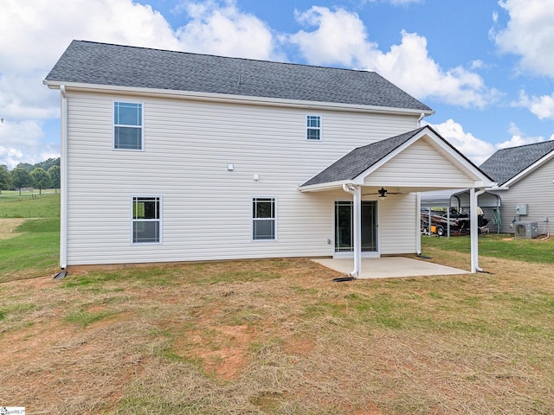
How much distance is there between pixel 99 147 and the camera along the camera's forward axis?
9.27 meters

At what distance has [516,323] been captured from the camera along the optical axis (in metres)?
4.96

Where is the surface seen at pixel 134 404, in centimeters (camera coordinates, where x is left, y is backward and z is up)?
(128, -289, -177)

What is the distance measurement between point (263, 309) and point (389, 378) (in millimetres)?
2681

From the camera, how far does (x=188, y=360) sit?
3.76 m

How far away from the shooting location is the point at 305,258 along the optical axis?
10.9 metres

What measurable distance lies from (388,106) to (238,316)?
30.4 feet

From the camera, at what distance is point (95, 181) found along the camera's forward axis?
924 cm

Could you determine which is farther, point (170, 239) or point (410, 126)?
point (410, 126)

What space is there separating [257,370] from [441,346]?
242 cm

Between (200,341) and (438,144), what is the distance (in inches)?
288

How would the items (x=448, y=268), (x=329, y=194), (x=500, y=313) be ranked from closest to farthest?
(x=500, y=313) → (x=448, y=268) → (x=329, y=194)

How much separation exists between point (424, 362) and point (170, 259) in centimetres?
788

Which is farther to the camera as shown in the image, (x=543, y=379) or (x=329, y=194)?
(x=329, y=194)

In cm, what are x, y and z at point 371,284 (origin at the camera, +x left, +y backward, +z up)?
(-224, -758, -181)

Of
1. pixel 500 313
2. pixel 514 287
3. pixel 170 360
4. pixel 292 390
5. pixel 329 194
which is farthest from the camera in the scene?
pixel 329 194

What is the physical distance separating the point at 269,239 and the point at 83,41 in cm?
974

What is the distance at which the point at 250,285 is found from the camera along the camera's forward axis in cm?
742

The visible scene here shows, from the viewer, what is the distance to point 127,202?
9.49 m

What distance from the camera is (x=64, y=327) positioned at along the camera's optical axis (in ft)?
16.0

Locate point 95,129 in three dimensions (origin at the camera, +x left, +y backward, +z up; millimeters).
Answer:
(5226, -9242, 2258)

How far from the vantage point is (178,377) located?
3.36m

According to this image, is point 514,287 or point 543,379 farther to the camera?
point 514,287
